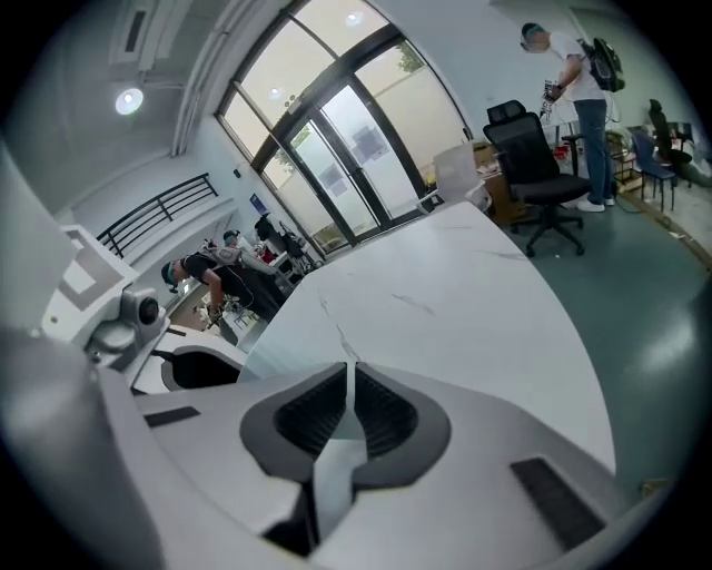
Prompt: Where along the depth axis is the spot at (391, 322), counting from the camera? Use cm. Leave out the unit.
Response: 24.9

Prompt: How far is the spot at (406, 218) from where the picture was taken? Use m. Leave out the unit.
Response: 2.729

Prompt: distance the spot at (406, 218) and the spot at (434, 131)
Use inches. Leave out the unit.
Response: 55.8

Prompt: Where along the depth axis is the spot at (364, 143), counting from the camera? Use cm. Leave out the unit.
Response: 215.5

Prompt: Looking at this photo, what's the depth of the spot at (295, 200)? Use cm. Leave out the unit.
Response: 327.1

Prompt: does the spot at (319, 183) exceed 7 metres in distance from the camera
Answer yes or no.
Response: no

